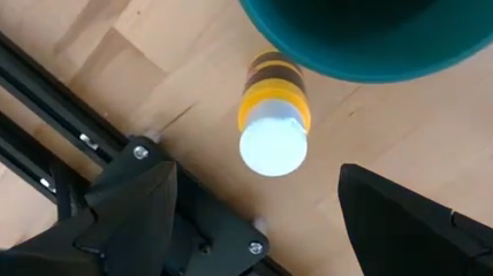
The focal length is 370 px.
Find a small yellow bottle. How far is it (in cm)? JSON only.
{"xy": [273, 117], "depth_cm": 14.8}
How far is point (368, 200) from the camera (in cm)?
8.8
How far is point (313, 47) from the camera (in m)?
0.118
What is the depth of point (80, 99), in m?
0.264
